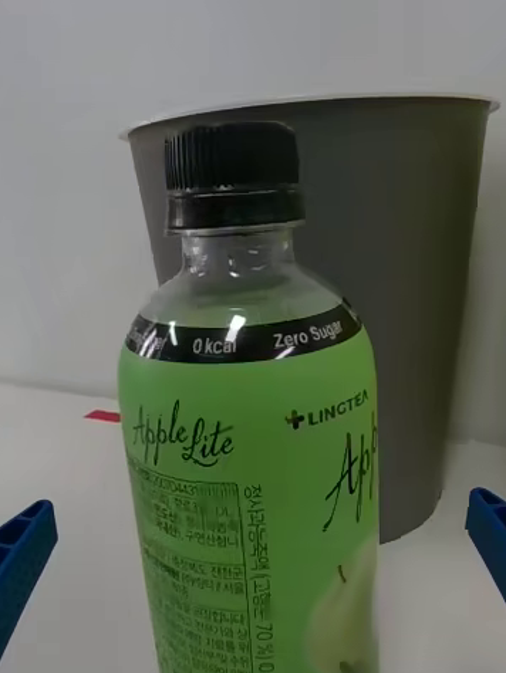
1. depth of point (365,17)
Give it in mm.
Looks like 368 mm.
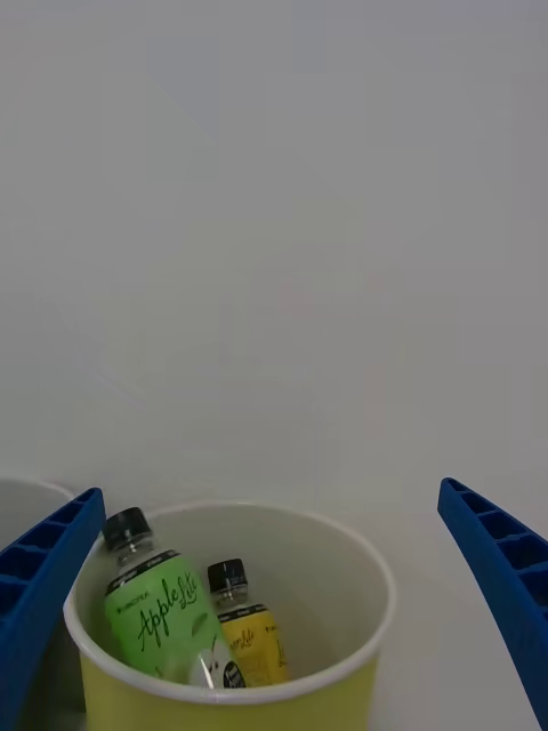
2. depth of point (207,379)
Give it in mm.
Looks like 379 mm.
